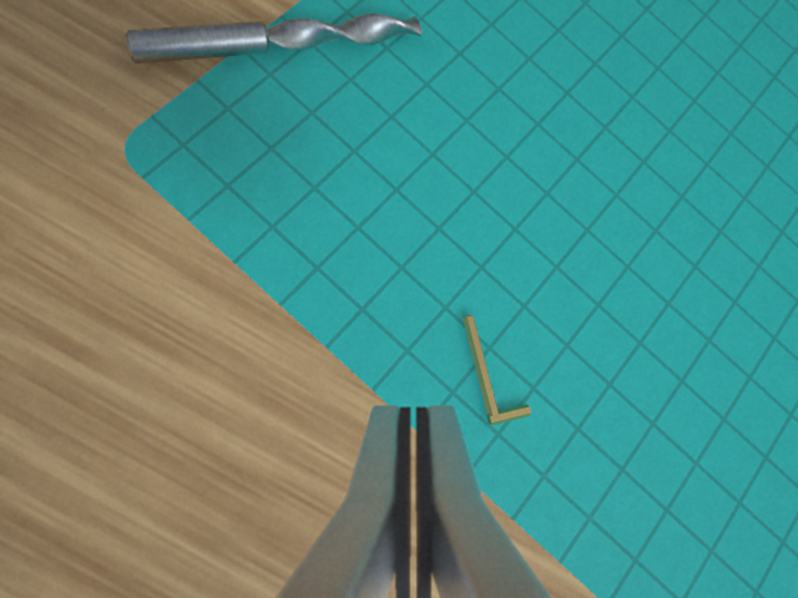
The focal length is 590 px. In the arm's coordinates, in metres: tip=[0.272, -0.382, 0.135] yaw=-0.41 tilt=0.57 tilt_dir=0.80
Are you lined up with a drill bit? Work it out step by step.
Drill bit: pixel (258, 37)
Where the gripper would land: (348, 441)
Error right in the image ≈ -0.038 m
Error up in the image ≈ 0.147 m
Image right, in the arm's axes = (cos(yaw), sin(yaw)) = (cos(-0.41), sin(-0.41)) = (0.917, -0.399)
Image up, in the arm's axes = (-sin(yaw), cos(yaw)) = (0.399, 0.917)
Move = error right × image right + error up × image up = -0.038 × (0.917, -0.399) + 0.147 × (0.399, 0.917) = (0.024, 0.150) m
Goal = tip + move = (0.272, -0.382) + (0.024, 0.150) = (0.296, -0.232) m
Length of the move = √(0.024² + 0.150²) = 0.152 m
Lined up (within 0.02 m)? 0.152 ≥ 0.02, so no
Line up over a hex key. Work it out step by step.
Hex key: pixel (486, 381)
Where the gripper would land: (348, 441)
Error right in the image ≈ 0.050 m
Error up in the image ≈ 0.022 m
Image right, in the arm's axes = (cos(yaw), sin(yaw)) = (cos(-0.41), sin(-0.41)) = (0.917, -0.399)
Image up, in the arm's axes = (-sin(yaw), cos(yaw)) = (0.399, 0.917)
Move = error right × image right + error up × image up = 0.050 × (0.917, -0.399) + 0.022 × (0.399, 0.917) = (0.055, 0.000) m
Goal = tip + move = (0.272, -0.382) + (0.055, 0.000) = (0.327, -0.382) m
Length of the move = √(0.055² + 0.000²) = 0.055 m
Already lined up (within 0.02 m)? 0.055 ≥ 0.02, so no
